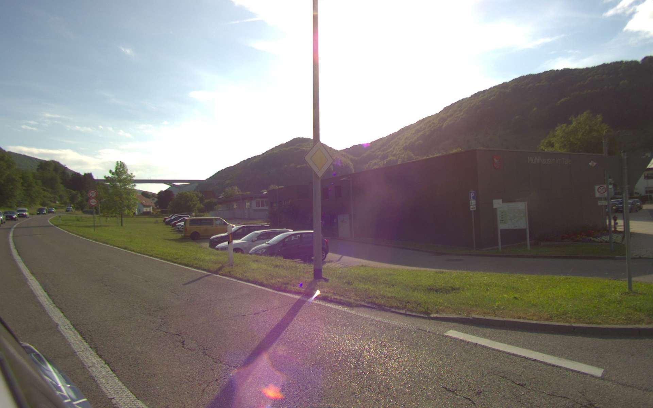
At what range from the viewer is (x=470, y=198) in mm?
19855

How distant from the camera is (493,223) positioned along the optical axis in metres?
19.8

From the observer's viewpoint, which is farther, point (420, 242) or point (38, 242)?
point (420, 242)

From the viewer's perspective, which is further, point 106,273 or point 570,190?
point 570,190

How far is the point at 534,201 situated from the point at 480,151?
5.87 meters

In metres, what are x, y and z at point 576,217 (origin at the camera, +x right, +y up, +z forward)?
(18.23, -1.01, 24.20)

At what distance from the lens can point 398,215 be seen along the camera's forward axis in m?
25.4

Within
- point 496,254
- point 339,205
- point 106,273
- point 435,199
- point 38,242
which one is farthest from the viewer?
point 339,205

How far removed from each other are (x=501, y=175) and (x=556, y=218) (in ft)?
21.2

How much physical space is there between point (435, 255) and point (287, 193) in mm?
28643

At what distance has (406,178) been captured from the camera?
2455cm

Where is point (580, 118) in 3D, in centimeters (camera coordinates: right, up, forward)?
(3866, 1233, 5075)

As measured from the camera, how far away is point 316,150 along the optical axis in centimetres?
732

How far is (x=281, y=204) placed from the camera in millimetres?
40714

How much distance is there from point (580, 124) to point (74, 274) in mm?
62426

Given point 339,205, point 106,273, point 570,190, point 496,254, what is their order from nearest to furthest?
point 106,273 < point 496,254 < point 570,190 < point 339,205

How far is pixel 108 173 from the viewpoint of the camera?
41.4 metres

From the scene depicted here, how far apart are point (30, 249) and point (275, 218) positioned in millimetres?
30845

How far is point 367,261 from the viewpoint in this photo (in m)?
16.3

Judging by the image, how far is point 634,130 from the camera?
12701 millimetres

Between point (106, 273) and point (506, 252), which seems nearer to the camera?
point (106, 273)

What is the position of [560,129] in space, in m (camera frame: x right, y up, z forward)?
(37.60, 11.21, 53.32)

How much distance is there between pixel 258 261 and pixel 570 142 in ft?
183
